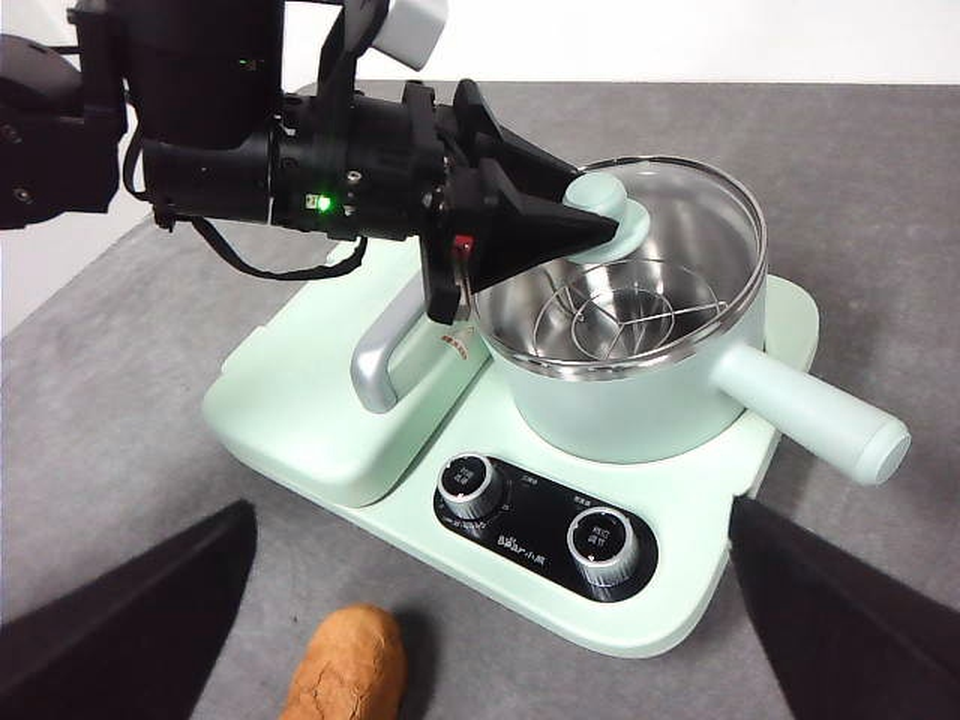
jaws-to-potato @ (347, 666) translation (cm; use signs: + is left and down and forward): 8, 21, 17
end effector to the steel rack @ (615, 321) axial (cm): 28
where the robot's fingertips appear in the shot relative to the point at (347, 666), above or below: above
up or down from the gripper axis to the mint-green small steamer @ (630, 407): down
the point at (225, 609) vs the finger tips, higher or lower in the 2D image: lower
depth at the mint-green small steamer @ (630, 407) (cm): 34
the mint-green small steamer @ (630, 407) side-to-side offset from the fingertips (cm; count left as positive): -7
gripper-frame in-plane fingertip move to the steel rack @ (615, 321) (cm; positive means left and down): -7, 5
